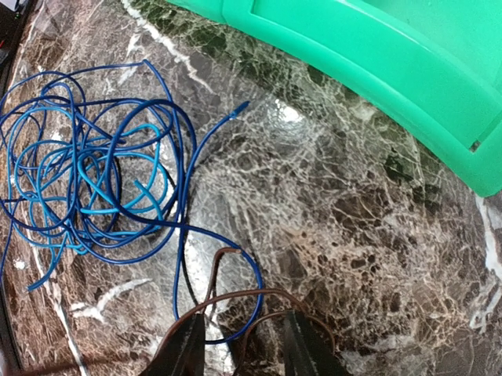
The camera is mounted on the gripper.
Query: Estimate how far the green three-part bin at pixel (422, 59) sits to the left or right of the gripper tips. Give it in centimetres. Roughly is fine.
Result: Right by 5 cm.
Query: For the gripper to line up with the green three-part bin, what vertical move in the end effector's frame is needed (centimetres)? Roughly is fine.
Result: Up by 10 cm.
